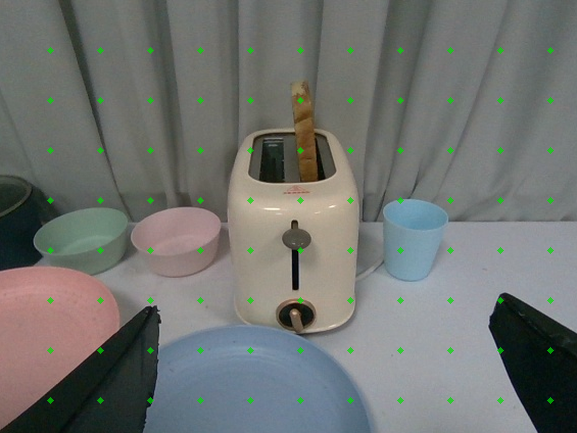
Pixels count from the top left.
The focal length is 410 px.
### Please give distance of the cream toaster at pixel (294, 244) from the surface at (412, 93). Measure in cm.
28.4 centimetres

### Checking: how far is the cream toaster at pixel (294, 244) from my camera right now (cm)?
34.2 centimetres

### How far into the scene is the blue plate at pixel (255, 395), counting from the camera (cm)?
36.5 centimetres

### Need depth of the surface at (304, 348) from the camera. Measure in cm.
39.0 centimetres

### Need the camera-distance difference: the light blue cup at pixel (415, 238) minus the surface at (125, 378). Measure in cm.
38.6 centimetres

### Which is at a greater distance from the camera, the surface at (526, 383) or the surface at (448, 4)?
the surface at (448, 4)

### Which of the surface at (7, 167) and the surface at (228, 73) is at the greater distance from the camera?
the surface at (7, 167)

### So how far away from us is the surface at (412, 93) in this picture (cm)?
50.8 centimetres

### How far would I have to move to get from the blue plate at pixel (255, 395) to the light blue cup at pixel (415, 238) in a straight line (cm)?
24.4 centimetres

